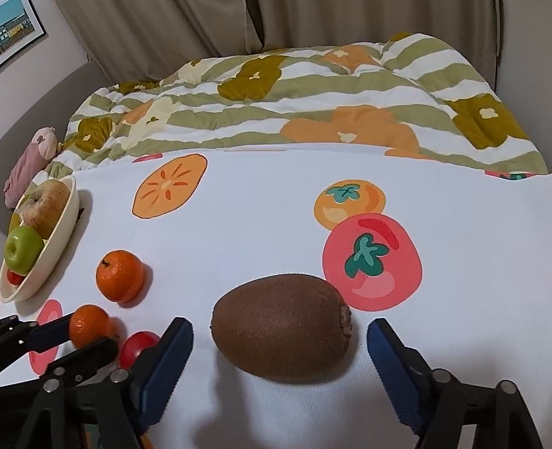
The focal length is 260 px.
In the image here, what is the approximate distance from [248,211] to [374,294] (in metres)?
0.10

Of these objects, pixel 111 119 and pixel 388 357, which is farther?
pixel 111 119

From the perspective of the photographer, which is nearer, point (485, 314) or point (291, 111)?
point (485, 314)

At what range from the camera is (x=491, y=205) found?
14.0 cm

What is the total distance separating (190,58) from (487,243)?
1442 mm

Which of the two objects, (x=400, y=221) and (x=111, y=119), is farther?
(x=111, y=119)

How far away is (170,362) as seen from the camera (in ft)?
0.26

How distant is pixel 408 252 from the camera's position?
0.455 ft

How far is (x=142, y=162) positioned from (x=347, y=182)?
0.25m

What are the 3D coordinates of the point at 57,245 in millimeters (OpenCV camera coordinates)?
(-237, 14, 210)

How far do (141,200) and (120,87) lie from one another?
138.9 centimetres

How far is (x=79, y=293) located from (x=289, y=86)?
0.66m

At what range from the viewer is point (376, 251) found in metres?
0.14

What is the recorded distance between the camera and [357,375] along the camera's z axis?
0.11 m

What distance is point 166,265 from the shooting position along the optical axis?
177mm

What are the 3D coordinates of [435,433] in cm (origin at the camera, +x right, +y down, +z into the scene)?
(4.0, 5.1, 4.0)

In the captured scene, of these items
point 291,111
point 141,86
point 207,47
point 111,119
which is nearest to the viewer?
point 291,111

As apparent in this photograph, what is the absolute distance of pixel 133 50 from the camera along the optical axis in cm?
111.0

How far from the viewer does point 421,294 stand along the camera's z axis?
122mm

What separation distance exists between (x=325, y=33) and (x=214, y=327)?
4.036 ft

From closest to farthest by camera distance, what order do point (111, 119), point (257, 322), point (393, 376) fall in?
point (393, 376) < point (257, 322) < point (111, 119)

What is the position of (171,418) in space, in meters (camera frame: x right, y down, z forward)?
(-0.061, 0.108, 0.109)

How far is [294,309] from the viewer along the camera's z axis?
0.10 m
